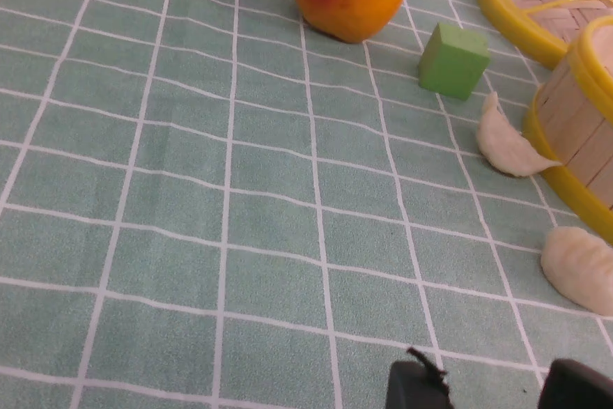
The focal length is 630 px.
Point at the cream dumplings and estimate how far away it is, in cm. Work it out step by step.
Location: (508, 144)
Endpoints: (489, 162), (521, 133)
Size in pixels = sqrt((521 - 489)^2 + (162 - 133)^2) = 43 px
Physical size ≈ 2.6 cm
Distance = focal length * physical size / size in pixels = 630 * 2.6 / 43 = 38.1 cm
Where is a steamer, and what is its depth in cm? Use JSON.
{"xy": [610, 165], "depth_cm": 36.0}
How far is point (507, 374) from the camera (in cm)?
27.6
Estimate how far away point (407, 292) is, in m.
0.29
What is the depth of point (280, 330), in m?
0.26
